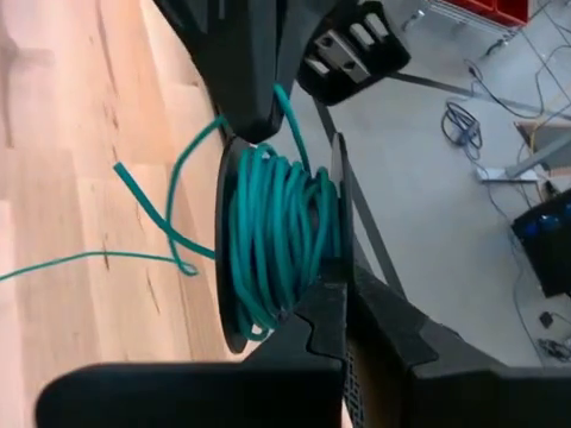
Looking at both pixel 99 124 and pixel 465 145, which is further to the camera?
pixel 465 145

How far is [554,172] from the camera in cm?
259.7

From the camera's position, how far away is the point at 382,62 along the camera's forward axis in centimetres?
19.6

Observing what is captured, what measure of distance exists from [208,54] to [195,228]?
24.2cm

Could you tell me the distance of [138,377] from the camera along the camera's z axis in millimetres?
35

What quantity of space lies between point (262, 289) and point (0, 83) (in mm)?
342

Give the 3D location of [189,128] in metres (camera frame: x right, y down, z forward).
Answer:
(-0.098, -0.087, 0.402)

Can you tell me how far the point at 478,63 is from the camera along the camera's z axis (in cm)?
304.5

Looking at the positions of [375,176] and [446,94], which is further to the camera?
[446,94]

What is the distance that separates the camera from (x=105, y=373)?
3.5 cm

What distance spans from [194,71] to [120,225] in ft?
0.691

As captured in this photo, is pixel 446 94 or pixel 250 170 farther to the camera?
pixel 446 94

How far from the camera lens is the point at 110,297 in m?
0.294

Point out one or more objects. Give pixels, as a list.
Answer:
- teal-green cord (274, 232)

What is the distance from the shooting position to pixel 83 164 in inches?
13.12

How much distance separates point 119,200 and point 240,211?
0.250 metres

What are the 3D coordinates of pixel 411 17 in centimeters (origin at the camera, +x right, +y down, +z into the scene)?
(88.0, -137.9, 263.3)

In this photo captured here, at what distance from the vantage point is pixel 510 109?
9.647 ft
